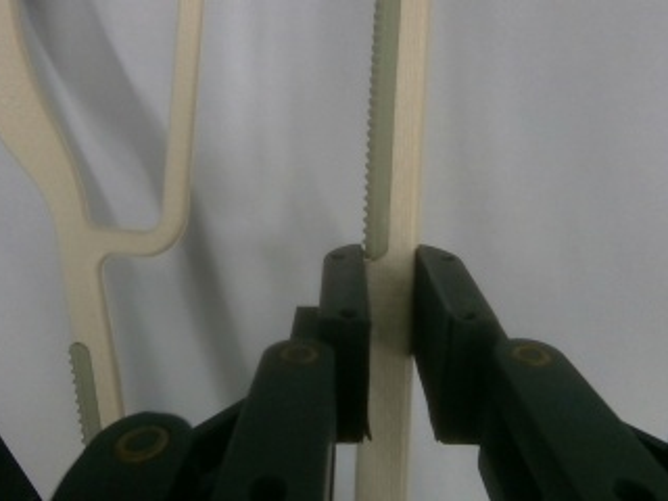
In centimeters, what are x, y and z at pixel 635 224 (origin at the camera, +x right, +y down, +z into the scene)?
(10.8, -0.9, 15.9)

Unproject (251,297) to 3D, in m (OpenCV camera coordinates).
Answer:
(-0.028, 0.016, 0.157)

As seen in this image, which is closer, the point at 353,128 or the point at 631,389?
the point at 353,128

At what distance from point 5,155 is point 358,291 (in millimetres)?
132

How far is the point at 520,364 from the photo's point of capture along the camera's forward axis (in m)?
0.064

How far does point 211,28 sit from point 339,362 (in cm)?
11.8

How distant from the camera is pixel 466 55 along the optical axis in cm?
14.7

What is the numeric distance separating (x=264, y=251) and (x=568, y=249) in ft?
0.352

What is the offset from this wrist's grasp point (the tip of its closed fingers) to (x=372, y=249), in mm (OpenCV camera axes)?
(-4, -7, -20)

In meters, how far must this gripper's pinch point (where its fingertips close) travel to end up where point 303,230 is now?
0.049

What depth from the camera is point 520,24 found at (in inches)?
5.73

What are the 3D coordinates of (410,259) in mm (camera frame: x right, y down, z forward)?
(15, 2, 91)

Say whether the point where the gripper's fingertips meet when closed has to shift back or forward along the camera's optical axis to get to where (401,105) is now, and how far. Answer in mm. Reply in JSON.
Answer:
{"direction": "back", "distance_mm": 23}

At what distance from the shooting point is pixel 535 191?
0.509 feet

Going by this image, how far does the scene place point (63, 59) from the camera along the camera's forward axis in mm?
142

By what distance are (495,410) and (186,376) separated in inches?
4.84

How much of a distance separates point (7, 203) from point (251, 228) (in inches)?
3.09

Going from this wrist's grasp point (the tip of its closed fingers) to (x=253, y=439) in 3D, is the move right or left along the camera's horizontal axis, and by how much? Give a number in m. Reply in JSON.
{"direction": "left", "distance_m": 0.021}

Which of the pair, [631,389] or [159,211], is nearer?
[159,211]

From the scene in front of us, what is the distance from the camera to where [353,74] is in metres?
0.146

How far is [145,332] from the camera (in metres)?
0.158

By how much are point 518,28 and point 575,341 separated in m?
0.112

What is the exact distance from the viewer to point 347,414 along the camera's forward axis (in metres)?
0.072

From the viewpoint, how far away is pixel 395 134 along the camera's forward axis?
0.290 ft

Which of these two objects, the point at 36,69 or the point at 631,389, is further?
the point at 631,389
